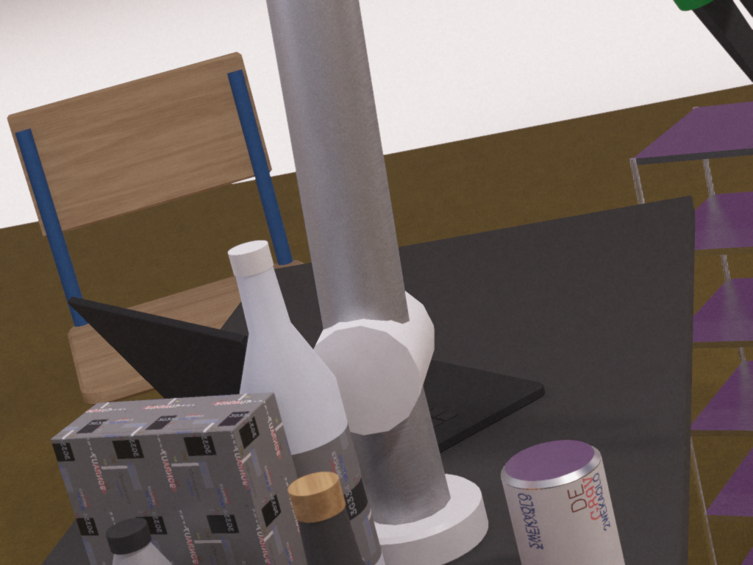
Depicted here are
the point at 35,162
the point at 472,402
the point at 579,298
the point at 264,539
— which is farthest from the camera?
the point at 35,162

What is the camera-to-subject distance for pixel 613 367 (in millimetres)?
1648

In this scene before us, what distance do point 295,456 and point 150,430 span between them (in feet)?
0.365

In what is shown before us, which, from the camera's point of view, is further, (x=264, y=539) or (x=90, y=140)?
(x=90, y=140)

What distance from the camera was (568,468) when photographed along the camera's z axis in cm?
118.5

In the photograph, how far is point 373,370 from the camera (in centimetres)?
128.5

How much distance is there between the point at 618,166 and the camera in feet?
16.130

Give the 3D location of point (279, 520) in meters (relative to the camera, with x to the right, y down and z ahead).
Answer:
(-0.070, 0.171, 1.195)

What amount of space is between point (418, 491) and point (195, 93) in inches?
66.77

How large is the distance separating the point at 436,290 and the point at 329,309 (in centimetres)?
73.3

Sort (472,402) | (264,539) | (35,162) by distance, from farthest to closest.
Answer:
1. (35,162)
2. (472,402)
3. (264,539)

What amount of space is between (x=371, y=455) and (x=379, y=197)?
0.210 m

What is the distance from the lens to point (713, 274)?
3813mm

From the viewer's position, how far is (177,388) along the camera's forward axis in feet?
5.475

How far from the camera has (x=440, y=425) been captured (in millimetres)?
1580

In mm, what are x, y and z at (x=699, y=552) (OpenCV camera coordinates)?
(504, 422, 2599)

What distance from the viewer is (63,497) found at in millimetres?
3464

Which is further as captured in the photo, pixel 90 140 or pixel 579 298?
pixel 90 140

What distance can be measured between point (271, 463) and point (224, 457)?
4.4 centimetres

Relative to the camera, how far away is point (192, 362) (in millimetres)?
1551

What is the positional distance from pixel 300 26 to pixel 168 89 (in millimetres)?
1718

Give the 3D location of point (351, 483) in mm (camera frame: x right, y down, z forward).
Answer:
(-19, 151, 1251)
